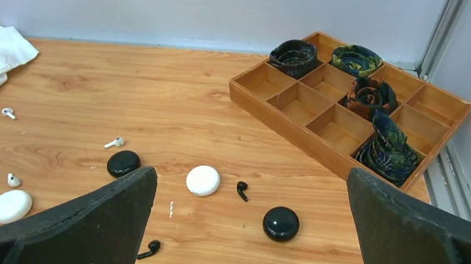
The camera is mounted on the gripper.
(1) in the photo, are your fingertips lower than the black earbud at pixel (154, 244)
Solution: No.
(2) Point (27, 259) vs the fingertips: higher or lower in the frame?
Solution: Lower.
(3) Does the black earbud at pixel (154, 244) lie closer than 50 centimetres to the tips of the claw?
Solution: Yes.
